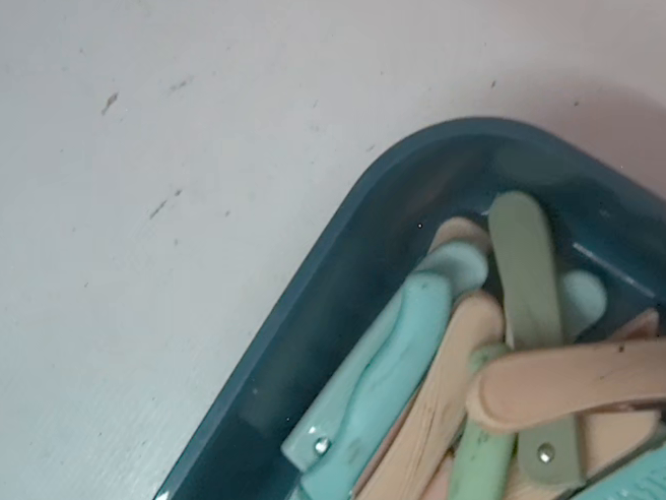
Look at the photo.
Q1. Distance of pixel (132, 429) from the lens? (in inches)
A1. 13 in

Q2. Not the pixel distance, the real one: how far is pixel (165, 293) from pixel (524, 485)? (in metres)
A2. 0.17 m

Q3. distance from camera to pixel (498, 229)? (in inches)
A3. 10 in

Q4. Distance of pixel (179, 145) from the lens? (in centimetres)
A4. 33 cm

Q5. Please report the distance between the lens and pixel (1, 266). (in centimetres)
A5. 35 cm

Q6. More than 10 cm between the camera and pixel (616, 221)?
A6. yep

